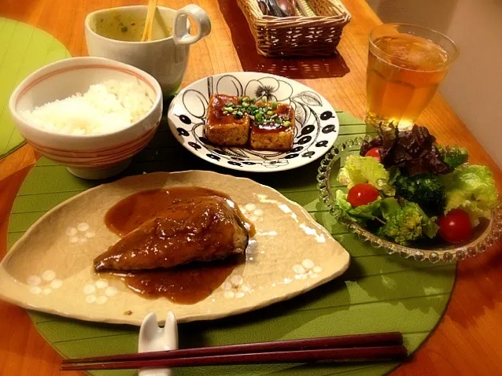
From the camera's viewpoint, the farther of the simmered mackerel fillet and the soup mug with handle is the soup mug with handle.
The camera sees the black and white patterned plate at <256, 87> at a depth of twenty-eight inches.
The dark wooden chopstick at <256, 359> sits eighteen inches from the camera.
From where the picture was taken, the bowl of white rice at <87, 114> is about twenty-three inches away.
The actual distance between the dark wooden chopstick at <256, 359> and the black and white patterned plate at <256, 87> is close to thirteen inches.
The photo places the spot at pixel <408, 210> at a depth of twenty-one inches.
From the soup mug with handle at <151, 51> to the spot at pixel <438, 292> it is thirteen inches.
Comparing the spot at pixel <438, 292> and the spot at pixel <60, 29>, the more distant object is the spot at pixel <60, 29>.
